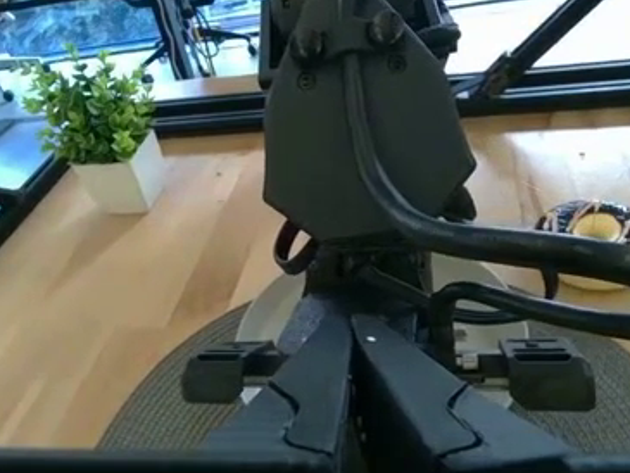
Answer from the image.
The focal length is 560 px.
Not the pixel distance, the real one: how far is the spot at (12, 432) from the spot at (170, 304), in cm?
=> 15cm
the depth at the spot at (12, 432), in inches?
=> 16in
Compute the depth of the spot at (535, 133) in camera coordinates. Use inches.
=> 24in
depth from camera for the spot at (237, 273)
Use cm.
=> 50cm
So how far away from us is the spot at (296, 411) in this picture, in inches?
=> 3in
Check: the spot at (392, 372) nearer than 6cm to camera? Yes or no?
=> no
